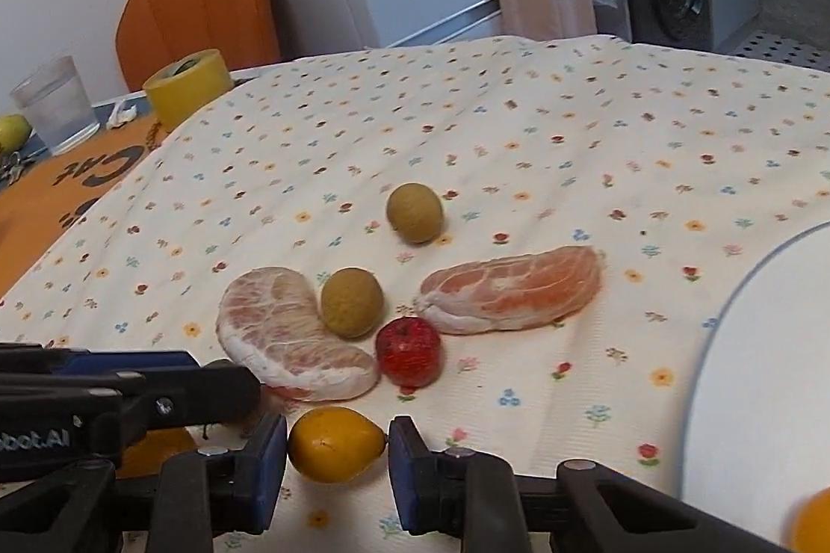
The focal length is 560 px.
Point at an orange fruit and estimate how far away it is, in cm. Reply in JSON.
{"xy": [331, 442], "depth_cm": 13.7}
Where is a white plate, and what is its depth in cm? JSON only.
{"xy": [808, 388], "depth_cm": 12.3}
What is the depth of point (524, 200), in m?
0.252
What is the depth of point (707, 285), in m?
0.180
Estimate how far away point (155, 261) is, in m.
0.313
